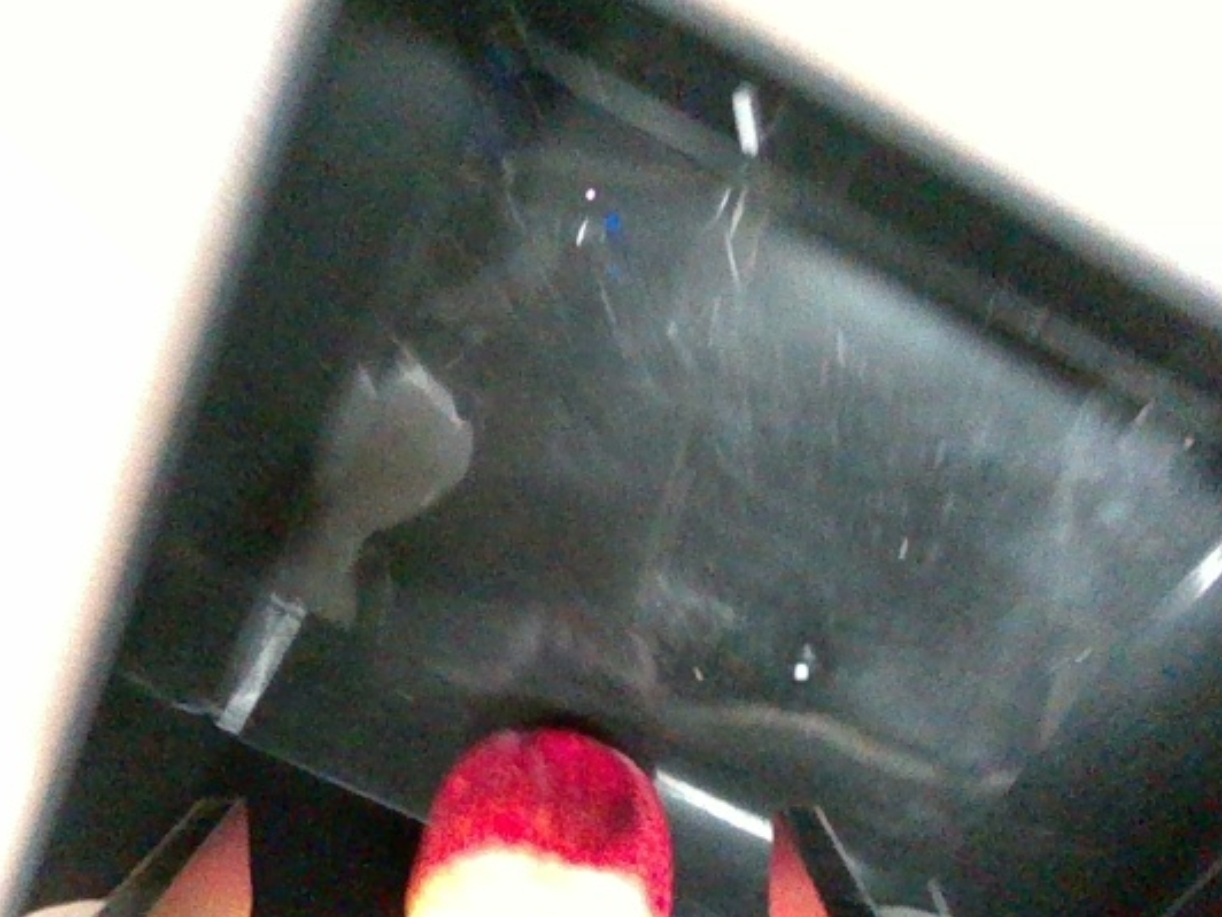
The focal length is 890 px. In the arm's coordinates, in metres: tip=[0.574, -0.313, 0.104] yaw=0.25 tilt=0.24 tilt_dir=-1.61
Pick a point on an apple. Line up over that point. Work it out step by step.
Apple: at (540, 879)
Spot straight below the gripper: (554, 613)
Gap right in the picture ~ 0.000 m
Gap up in the picture ~ -0.043 m
Picture right, in the arm's axes = (cos(yaw), sin(yaw)) = (cos(0.25), sin(0.25)) = (0.969, 0.247)
Picture up, in the arm's axes = (-sin(yaw), cos(yaw)) = (-0.247, 0.969)
Move = gap right * picture right + gap up * picture up = 0.000 * (0.969, 0.247) + (-0.043) * (-0.247, 0.969) = (0.011, -0.042) m
Goal = tip + move = (0.574, -0.313) + (0.011, -0.042) = (0.585, -0.355) m
Length of the move = sqrt(0.011**2 + (-0.042)**2) = 0.043 m
Lined up before the move (within 0.02 m)? 0.043 >= 0.02, so no
